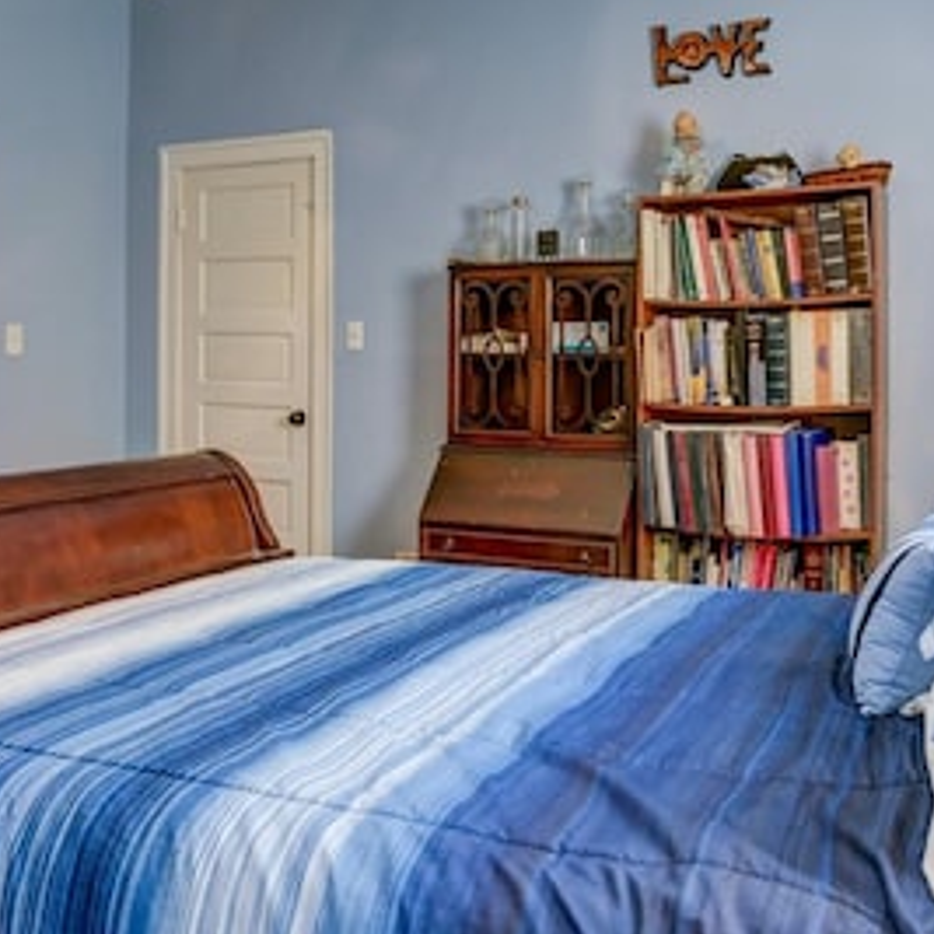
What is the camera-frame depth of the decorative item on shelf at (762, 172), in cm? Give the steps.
Edge pixels: (717, 175), (801, 172)
Real span parallel to the image plane ≈ 26.4 cm
Apparent span = √((801 − 717)² + (175 − 172)²) = 84 px
Focal length ≈ 1070 px
Depth = focal length × real span ÷ apparent span = 1070 × 26.4 ÷ 84 = 336.3 cm
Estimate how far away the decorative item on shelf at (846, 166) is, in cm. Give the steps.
Edge pixels: (804, 170), (893, 169)
Real span parallel to the image plane ≈ 27.4 cm
Apparent span = √((893 − 804)² + (170 − 169)²) = 89 px
Depth = focal length × real span ÷ apparent span = 1070 × 27.4 ÷ 89 = 329.4 cm
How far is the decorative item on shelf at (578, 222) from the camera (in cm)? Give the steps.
Edge pixels: (578, 177), (578, 258)
Real span parallel to the image plane ≈ 28.6 cm
Apparent span = 258 − 177 = 81 px
Depth = focal length × real span ÷ apparent span = 1070 × 28.6 ÷ 81 = 377.8 cm
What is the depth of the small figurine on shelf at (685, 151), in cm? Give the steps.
Edge pixels: (689, 109), (684, 193)
Real span parallel to the image plane ≈ 27.5 cm
Apparent span = √((689 − 684)² + (193 − 109)²) = 84 px
Depth = focal length × real span ÷ apparent span = 1070 × 27.5 ÷ 84 = 350.3 cm
